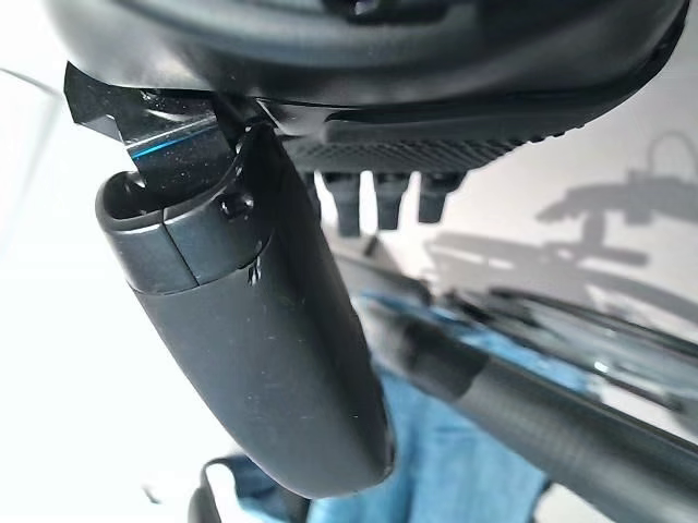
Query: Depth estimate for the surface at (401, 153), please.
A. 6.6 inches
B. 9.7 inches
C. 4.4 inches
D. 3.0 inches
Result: D
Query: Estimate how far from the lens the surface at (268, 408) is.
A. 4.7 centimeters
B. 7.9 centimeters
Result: B
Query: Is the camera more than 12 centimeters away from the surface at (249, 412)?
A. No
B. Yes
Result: A
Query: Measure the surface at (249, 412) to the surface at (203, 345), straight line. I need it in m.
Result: 0.022 meters
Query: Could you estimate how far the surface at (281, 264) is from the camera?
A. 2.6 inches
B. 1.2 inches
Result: A
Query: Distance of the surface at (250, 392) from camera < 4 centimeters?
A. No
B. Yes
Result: A
